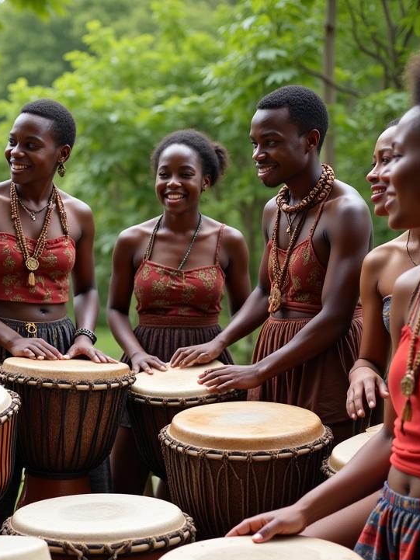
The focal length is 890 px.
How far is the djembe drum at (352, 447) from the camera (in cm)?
339.5
